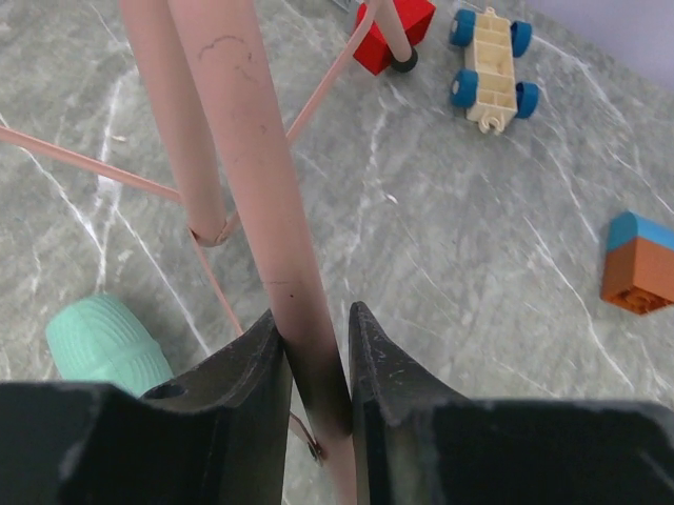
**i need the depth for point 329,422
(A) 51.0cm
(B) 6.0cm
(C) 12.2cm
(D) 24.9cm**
C

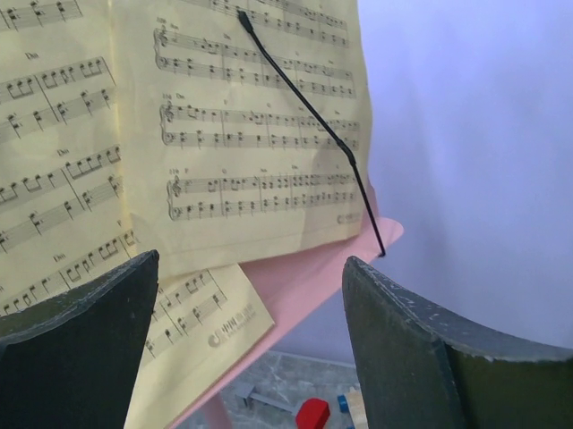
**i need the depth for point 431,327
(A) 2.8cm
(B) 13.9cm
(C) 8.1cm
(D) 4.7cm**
C

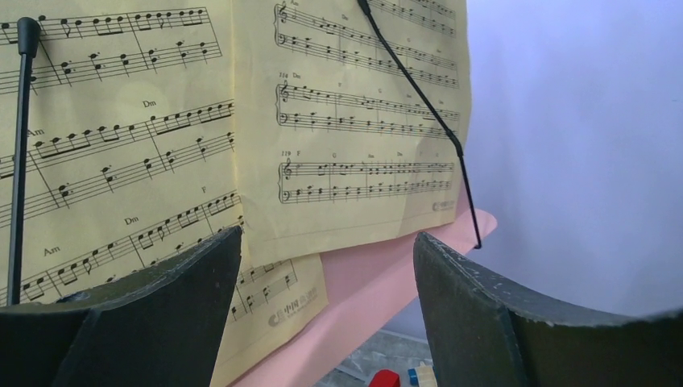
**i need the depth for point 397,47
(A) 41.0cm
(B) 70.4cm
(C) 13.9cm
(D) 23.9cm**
D

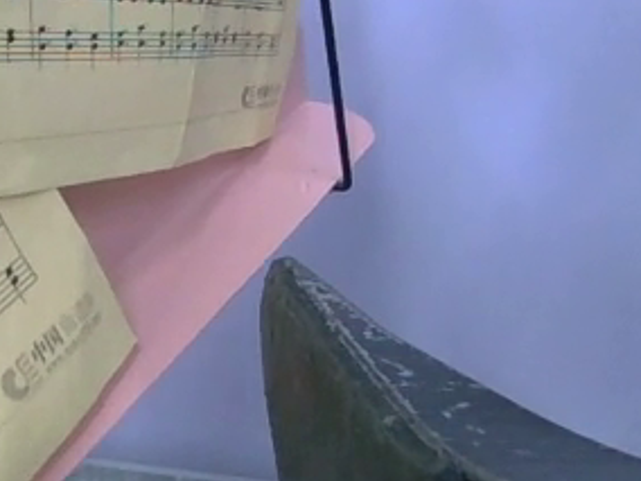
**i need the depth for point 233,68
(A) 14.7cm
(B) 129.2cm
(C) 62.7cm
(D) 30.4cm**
D

